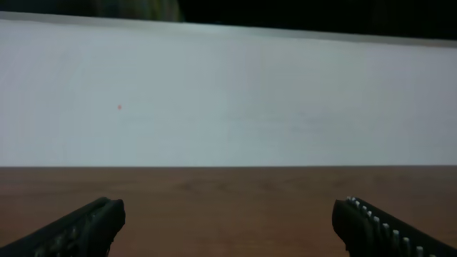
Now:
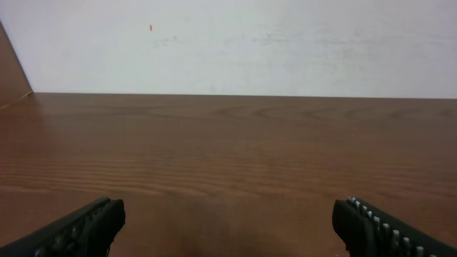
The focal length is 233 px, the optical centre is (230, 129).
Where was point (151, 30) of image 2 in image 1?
[119, 109]
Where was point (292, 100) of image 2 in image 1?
[253, 172]
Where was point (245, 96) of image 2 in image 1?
[210, 168]
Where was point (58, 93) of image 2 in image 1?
[15, 166]
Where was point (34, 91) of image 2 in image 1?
out of view
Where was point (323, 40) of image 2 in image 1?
[277, 119]
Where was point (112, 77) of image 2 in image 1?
[78, 150]
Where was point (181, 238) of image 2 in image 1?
out of view
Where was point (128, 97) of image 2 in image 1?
[93, 170]
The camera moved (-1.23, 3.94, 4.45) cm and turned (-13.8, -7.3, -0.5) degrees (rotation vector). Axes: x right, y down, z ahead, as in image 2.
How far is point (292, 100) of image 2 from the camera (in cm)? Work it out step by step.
In image 1: (253, 172)
Lens distortion: small
Corrected for the turn = (253, 172) rotated by (13.8, 7.3, 0.5) degrees = (283, 116)
Parallax in y = 116 - 100 = 16 px
Pixels from centre = 116 - 129 = -13 px
Depth = (focal length · move down - pixels from centre · move ahead) / parallax = (233 · 3.94 - (-13) · 4.45) / 16 = (918.02 - (-57.85)) / 16 = 975.87 / 16 = 61.0 cm
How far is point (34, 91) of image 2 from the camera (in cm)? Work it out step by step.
In image 1: out of view, so can't triangulate
Depth ≈ 66.8 cm
